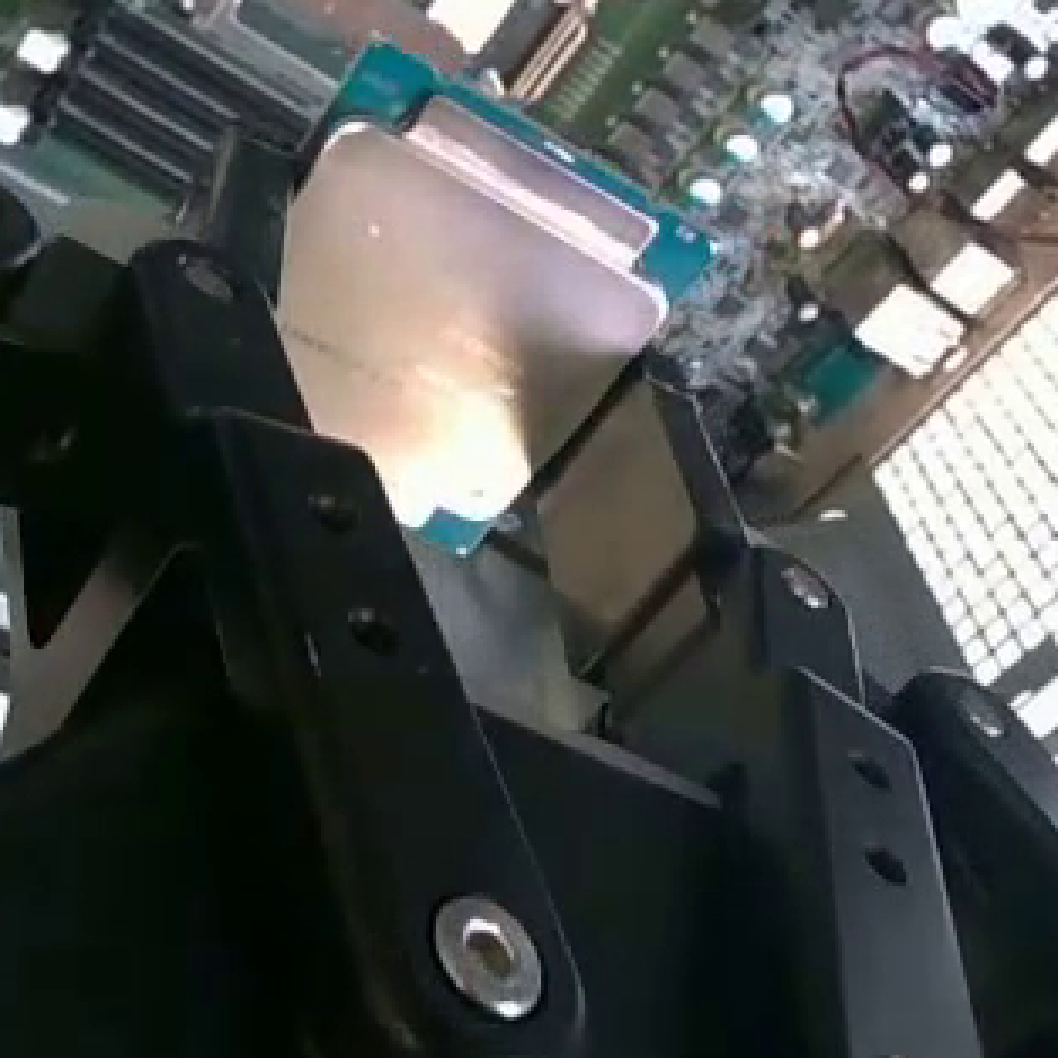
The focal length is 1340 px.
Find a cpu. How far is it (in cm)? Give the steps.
Position in the image: (454, 336)
Opposite edges: (292, 198), (596, 407)
Size in the image = sqrt((596 - 292)**2 + (407 - 198)**2) = 369 px
Physical size ~ 4.2 cm
Depth = focal length * physical size / size in the image = 1340 * 4.2 / 369 = 15.3 cm
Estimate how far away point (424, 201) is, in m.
0.137
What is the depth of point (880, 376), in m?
0.344
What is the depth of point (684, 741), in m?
0.107
